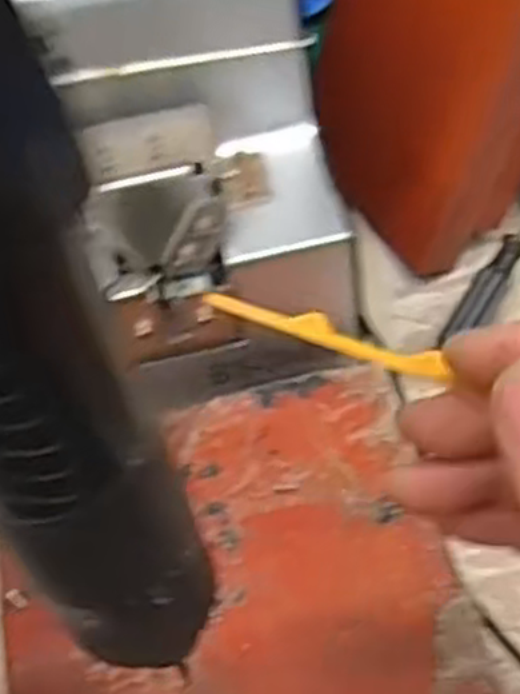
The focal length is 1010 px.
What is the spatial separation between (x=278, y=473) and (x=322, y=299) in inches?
2.23

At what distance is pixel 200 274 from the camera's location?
315 mm

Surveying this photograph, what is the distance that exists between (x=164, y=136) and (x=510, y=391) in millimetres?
171

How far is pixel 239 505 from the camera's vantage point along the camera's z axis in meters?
0.30

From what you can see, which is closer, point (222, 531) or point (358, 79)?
point (222, 531)

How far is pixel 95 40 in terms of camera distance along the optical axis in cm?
30.9

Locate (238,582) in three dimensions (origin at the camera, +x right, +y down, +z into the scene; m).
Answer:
(-0.006, 0.067, 0.282)

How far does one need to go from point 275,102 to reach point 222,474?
125 millimetres

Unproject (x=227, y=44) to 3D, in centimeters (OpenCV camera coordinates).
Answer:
(-1.0, -9.3, 32.0)

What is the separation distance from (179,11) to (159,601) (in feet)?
0.64

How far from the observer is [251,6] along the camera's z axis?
31.4 centimetres

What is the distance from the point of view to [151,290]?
31.3cm

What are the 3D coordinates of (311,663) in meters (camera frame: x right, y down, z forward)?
(0.014, 0.085, 0.265)

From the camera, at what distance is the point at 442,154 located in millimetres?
379

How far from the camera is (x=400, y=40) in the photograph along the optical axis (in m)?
0.39

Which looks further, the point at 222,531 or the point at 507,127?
the point at 507,127

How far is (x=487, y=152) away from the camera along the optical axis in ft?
1.21

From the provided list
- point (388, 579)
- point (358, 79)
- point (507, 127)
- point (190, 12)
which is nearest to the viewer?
point (388, 579)

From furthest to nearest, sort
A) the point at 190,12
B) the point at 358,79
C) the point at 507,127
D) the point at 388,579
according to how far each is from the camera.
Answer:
the point at 358,79 > the point at 507,127 > the point at 190,12 > the point at 388,579

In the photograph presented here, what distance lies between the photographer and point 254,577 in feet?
0.93

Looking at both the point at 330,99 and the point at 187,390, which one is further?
the point at 330,99

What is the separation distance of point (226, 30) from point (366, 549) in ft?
0.54
